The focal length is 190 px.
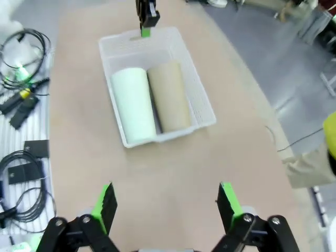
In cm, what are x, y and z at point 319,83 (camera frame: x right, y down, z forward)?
(224.0, -72.4, 210.8)

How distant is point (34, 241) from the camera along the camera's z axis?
0.399 meters

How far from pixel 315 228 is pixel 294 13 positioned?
452.3 centimetres

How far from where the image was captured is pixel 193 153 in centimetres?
45.5

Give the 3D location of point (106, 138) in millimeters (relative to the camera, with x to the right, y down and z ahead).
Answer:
(-149, 13, 441)

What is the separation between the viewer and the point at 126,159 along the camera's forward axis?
1.398 ft

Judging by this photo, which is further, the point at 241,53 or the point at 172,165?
the point at 241,53

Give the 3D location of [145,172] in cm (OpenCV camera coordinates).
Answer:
(-5.2, 9.0, 41.8)

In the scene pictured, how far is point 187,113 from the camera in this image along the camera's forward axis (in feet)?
1.411

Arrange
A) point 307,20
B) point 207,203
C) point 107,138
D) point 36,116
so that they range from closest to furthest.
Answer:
point 207,203, point 107,138, point 36,116, point 307,20

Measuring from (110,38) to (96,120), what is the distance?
210 mm

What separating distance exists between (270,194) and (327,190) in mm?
1777

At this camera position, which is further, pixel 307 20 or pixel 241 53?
pixel 307 20

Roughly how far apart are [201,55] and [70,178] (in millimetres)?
545

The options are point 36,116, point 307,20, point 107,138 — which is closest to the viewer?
point 107,138

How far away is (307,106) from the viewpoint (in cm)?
183.4

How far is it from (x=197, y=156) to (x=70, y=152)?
1.001 feet

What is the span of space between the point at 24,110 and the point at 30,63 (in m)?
0.209

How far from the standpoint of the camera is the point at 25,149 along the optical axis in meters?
0.513

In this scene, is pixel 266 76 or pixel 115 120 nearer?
pixel 115 120

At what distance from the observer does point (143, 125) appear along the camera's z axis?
1.272 ft

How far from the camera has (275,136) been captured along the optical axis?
1598 mm

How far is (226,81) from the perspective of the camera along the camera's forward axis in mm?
577
